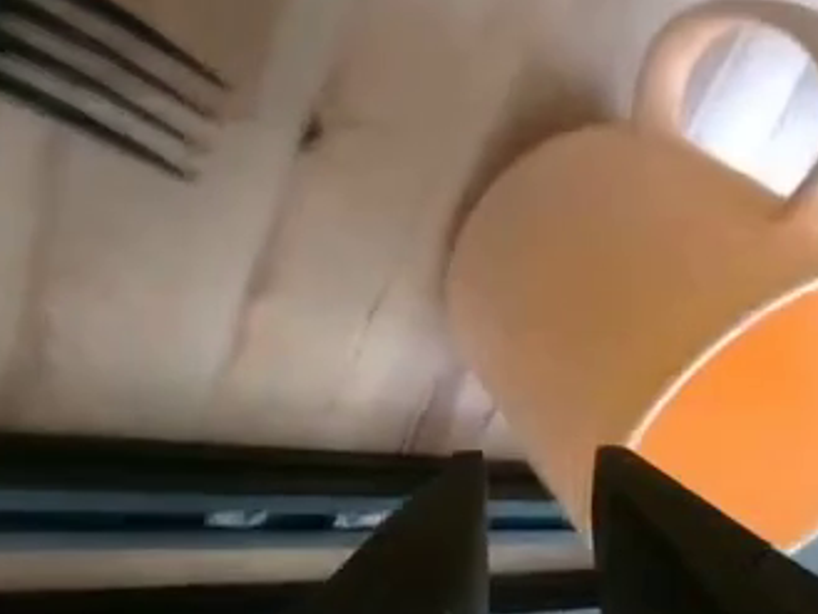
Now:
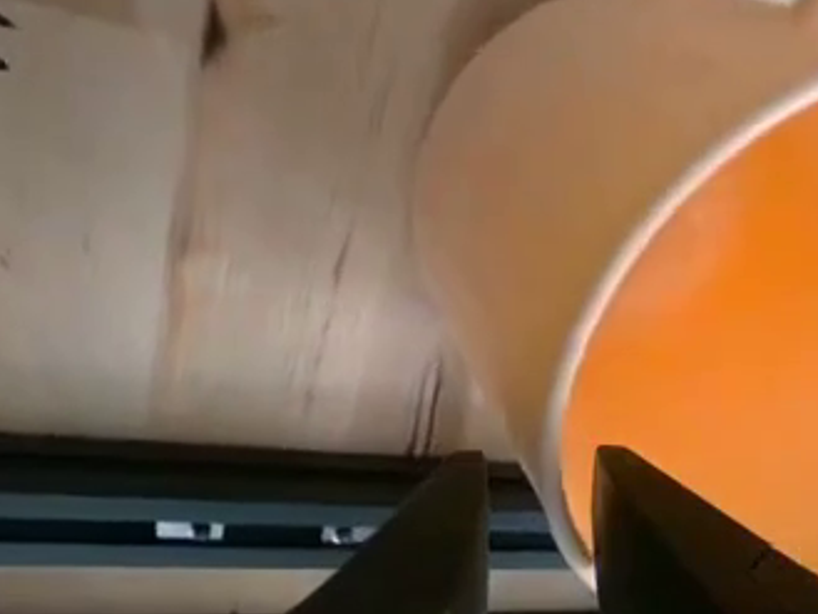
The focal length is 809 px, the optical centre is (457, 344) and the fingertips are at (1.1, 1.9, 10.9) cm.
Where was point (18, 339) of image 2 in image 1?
[106, 359]
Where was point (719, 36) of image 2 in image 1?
[722, 217]
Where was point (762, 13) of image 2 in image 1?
[755, 204]
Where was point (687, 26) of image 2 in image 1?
[703, 200]
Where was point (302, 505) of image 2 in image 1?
[328, 497]
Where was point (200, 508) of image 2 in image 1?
[246, 501]
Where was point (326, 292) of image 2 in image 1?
[362, 328]
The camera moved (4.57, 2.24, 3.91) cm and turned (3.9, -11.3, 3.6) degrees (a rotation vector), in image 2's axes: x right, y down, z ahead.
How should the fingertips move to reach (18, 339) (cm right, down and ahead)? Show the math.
In image 1: (106, 359)
Lens distortion: small
Corrected for the turn = (106, 359) rotated by (-3.9, 11.3, -3.6) degrees = (285, 428)
Disparity in x = 285 - 18 = 267 px
Pixels from centre = 285 - 457 = -172 px
Depth = (focal length × move right - pixels from centre × move ahead) / disparity = (809 × 4.57 - (-172) × 3.91) / 267 = (3697.13 - (-672.52)) / 267 = 4369.65 / 267 = 16.4 cm
Right of the camera = (x - centre x) × depth / focal length = (18 - 457) × 16.4 / 809 = -8.9 cm
Down from the camera = (y - centre y) × depth / focal length = (339 - 344) × 16.4 / 809 = -0.1 cm
Offset = (right, down, depth) - fingertips = (-8.9, -0.1, 16.4) - (1.1, 1.9, 10.9) = (-10.0, -2.0, 5.5) cm
Between the fingers? no
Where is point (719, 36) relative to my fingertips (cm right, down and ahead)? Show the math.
In image 1: (722, 217)
Lens distortion: small
Corrected for the turn = (722, 217) rotated by (-3.9, 11.3, -3.6) degrees = (902, 241)
Disparity in y = 241 - 36 = 205 px
Pixels from centre = 241 - 344 = -103 px
Depth = (focal length × move down - pixels from centre × move ahead) / disparity = (809 × 2.24 - (-103) × 3.91) / 205 = (1812.16 - (-402.73)) / 205 = 2214.89 / 205 = 10.8 cm
Right of the camera = (x - centre x) × depth / focal length = (719 - 457) × 10.8 / 809 = 3.5 cm
Down from the camera = (y - centre y) × depth / focal length = (36 - 344) × 10.8 / 809 = -4.1 cm
Offset = (right, down, depth) - fingertips = (3.5, -4.1, 10.8) - (1.1, 1.9, 10.9) = (2.4, -6.0, -0.1) cm
Between the fingers? no
